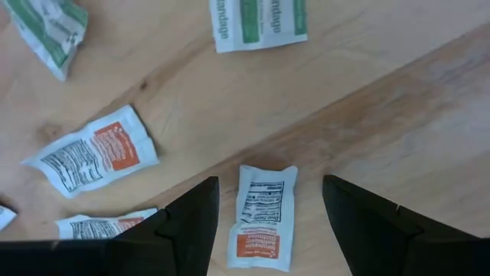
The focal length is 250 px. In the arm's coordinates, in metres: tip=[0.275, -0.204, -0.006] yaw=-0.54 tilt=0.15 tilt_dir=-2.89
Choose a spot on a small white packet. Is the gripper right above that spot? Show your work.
Small white packet: at (262, 230)
Where the gripper would land: (270, 183)
Gap right in the image ≈ -0.002 m
Gap up in the image ≈ -0.027 m
Image right, in the arm's axes = (cos(yaw), sin(yaw)) = (cos(-0.54), sin(-0.54)) = (0.858, -0.514)
Image up, in the arm's axes = (-sin(yaw), cos(yaw)) = (0.514, 0.858)
Move = gap right · image right + gap up · image up = -0.002 · (0.858, -0.514) + (-0.027) · (0.514, 0.858) = (-0.016, -0.022) m
New position = tip + move = (0.275, -0.204) + (-0.016, -0.022) = (0.259, -0.226) m
Distance to move = √((-0.016)² + (-0.022)²) = 0.027 m
Lined up (within 0.02 m)? 0.027 ≥ 0.02, so no
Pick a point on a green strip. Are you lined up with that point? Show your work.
Green strip: at (249, 34)
Where the gripper would land: (270, 183)
Gap right in the image ≈ -0.009 m
Gap up in the image ≈ 0.061 m
Image right, in the arm's axes = (cos(yaw), sin(yaw)) = (cos(-0.54), sin(-0.54)) = (0.858, -0.514)
Image up, in the arm's axes = (-sin(yaw), cos(yaw)) = (0.514, 0.858)
Move = gap right · image right + gap up · image up = -0.009 · (0.858, -0.514) + 0.061 · (0.514, 0.858) = (0.024, 0.057) m
New position = tip + move = (0.275, -0.204) + (0.024, 0.057) = (0.299, -0.147) m
Distance to move = √(0.024² + 0.057²) = 0.062 m
Lined up (within 0.02 m)? 0.062 ≥ 0.02, so no
